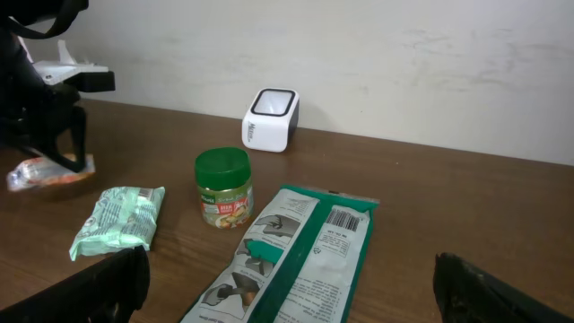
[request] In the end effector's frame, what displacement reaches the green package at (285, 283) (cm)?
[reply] right 0.0 centimetres, down 14.9 centimetres and forward 13.1 centimetres
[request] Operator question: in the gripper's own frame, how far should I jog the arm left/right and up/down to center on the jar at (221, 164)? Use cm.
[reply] left 7.4 centimetres and down 7.4 centimetres
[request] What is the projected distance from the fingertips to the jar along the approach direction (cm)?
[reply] 23.4 centimetres
